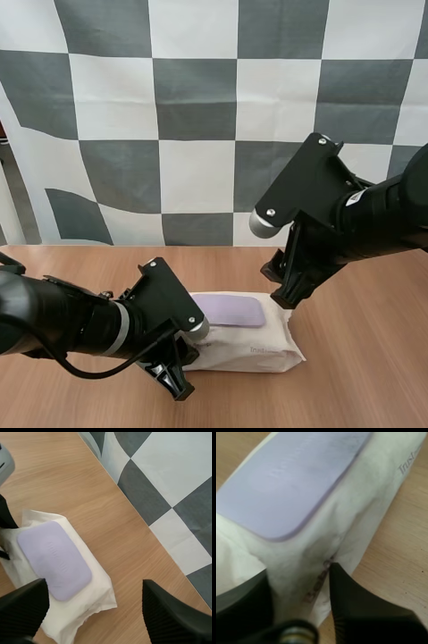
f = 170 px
Prompt: Where along the depth axis is the pack at (100,597), counting from the camera (inches)? Leave out the unit.
Response: 10.5

Prompt: Need depth of the spot at (128,508) from the camera. (in inches) Leave out the unit.
Response: 17.7

Prompt: What is the depth value of the spot at (179,469) (inches)? Leave out the unit.
Response: 14.1

Prompt: Which is farther out, the spot at (117,467) or the spot at (27,569)?
Response: spot at (117,467)

Prompt: Depth reading at the spot at (148,444) (inches)? Leave out the unit.
Response: 15.0

Prompt: The spot at (196,510) farther than the spot at (112,626) by (inches)? Leave out the unit.
Response: 2.2

